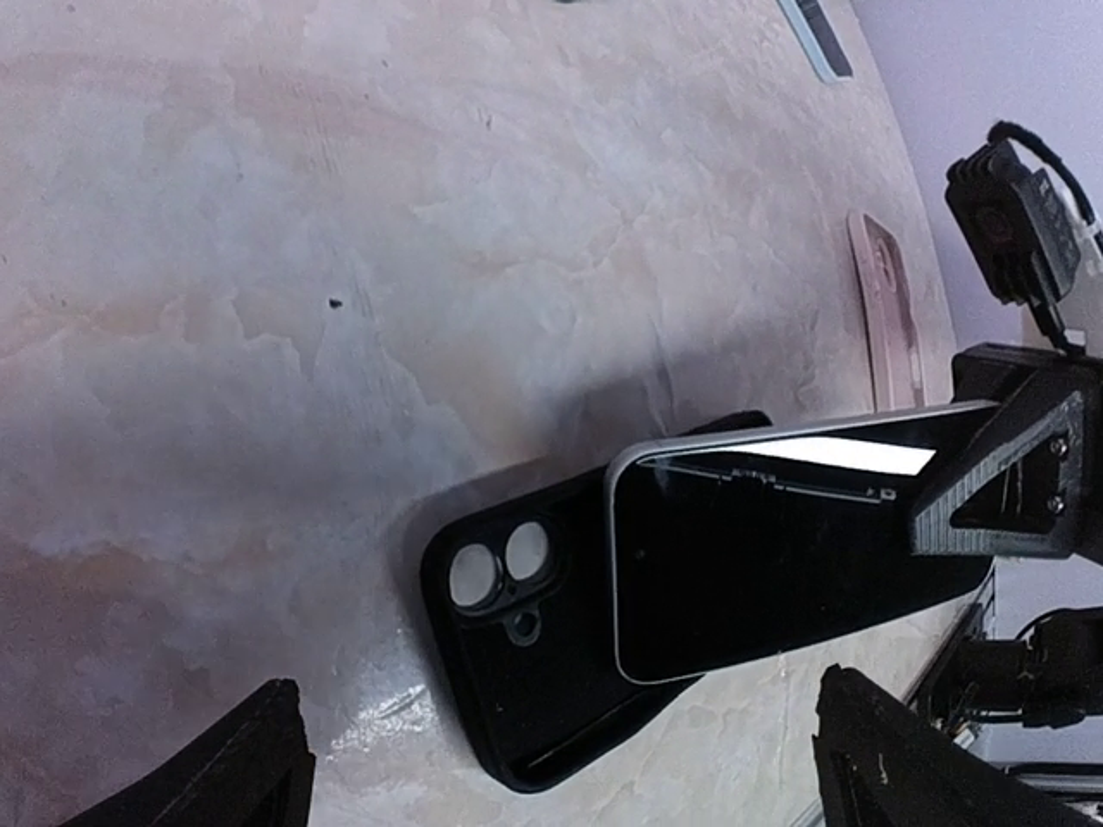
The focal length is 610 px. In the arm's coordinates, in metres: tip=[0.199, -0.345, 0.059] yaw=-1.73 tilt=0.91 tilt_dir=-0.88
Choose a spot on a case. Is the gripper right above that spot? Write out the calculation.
Case: pixel (536, 690)
Going straight down, the gripper lands at: (416, 662)
Error right in the image ~ 0.033 m
Error up in the image ~ -0.011 m
Image right, in the arm's axes = (cos(yaw), sin(yaw)) = (cos(-1.73), sin(-1.73)) = (-0.159, -0.987)
Image up, in the arm's axes = (-sin(yaw), cos(yaw)) = (0.987, -0.159)
Move = error right * image right + error up * image up = 0.033 * (-0.159, -0.987) + (-0.011) * (0.987, -0.159) = (-0.016, -0.031) m
Target = tip + move = (0.199, -0.345) + (-0.016, -0.031) = (0.183, -0.376) m
Length of the move = sqrt((-0.016)**2 + (-0.031)**2) = 0.035 m
Lined up (within 0.02 m)? 0.035 >= 0.02, so no
